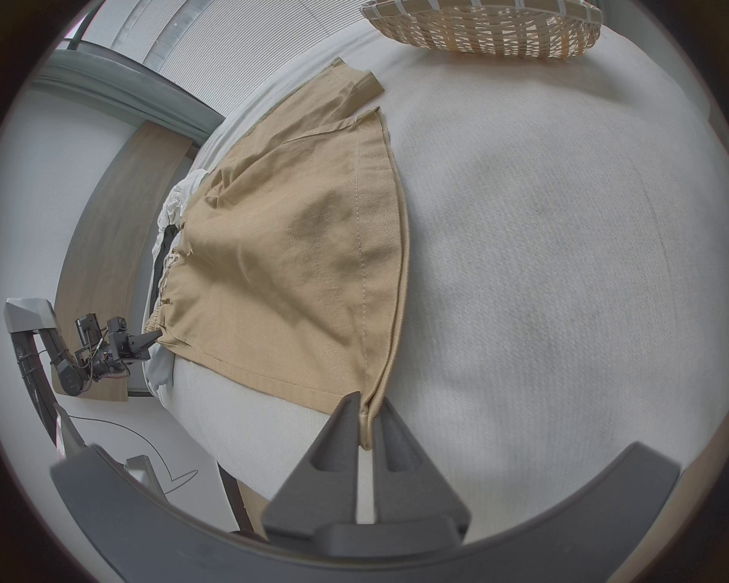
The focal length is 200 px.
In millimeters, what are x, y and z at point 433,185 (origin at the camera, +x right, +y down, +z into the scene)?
(39, -61, 99)

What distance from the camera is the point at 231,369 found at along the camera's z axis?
6.02 inches

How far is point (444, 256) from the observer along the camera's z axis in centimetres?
9.1

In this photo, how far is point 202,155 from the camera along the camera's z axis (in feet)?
2.220

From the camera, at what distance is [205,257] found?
6.65 inches

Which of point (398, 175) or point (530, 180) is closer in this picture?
point (530, 180)

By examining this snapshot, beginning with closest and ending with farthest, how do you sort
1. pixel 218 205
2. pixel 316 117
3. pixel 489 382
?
pixel 489 382 < pixel 316 117 < pixel 218 205

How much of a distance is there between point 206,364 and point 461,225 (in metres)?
0.268

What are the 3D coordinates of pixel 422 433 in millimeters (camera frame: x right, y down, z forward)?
(29, 69, 81)

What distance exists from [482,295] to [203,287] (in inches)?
11.05

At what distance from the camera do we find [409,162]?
0.359 ft

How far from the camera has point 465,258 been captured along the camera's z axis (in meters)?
0.086

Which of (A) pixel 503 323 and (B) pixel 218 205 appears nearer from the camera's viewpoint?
(A) pixel 503 323

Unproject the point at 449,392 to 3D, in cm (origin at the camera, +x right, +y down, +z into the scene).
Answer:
(3.9, 4.6, 7.9)

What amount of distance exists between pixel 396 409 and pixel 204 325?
0.749 feet

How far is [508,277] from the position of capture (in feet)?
0.246

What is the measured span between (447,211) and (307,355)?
4.49 inches

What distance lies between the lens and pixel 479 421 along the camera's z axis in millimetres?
70

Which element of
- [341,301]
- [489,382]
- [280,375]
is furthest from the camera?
[280,375]

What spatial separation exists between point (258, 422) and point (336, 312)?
0.132 meters

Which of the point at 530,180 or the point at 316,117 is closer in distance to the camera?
the point at 530,180

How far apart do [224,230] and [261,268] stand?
0.204 feet

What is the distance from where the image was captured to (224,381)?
163mm
